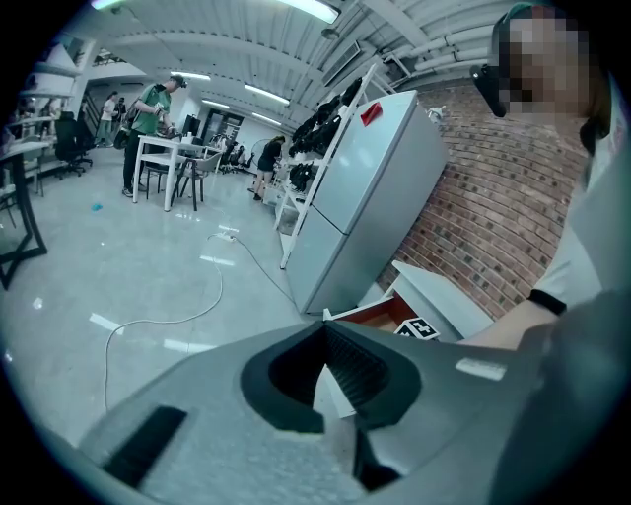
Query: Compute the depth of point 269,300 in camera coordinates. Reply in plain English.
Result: I'd say 101.8 cm.
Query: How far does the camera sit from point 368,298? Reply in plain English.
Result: About 117.8 cm.
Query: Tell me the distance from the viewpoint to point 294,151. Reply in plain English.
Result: 225.5 cm or so.
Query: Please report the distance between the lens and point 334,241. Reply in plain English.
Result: It's about 79.5 cm away.
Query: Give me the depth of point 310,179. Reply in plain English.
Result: The camera is 135.8 cm from point 310,179.
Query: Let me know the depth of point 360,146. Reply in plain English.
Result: Around 74.7 cm.
